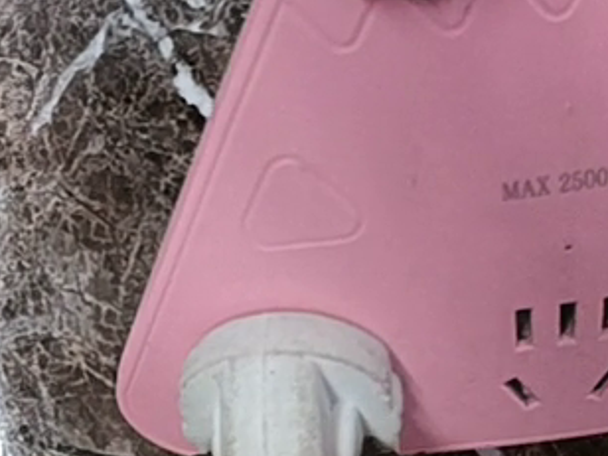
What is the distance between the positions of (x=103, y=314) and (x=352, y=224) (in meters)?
0.087

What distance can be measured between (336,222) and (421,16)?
2.8 cm

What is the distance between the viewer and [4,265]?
0.150m

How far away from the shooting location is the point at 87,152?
0.159 m

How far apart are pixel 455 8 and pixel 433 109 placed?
12mm

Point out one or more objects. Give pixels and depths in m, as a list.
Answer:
- white plug [281, 423]: 0.085 m
- pink socket [547, 119]: 0.071 m

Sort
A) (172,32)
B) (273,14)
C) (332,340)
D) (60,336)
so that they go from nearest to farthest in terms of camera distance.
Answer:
(273,14), (332,340), (60,336), (172,32)

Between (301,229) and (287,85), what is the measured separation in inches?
0.76

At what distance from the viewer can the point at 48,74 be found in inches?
6.40

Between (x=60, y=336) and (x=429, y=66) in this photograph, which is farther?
(x=60, y=336)

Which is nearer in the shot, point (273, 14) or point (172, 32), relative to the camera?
point (273, 14)

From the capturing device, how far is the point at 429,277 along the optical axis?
0.283 feet

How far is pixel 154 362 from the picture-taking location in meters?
0.104

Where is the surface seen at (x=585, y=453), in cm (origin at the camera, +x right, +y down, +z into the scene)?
(6.7, 5.6, 14.9)

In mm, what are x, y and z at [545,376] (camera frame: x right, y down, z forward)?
(36, 23, 96)

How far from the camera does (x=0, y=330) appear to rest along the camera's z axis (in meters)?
0.147

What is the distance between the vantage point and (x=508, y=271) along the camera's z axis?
8.4 centimetres

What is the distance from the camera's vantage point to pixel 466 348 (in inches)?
3.67
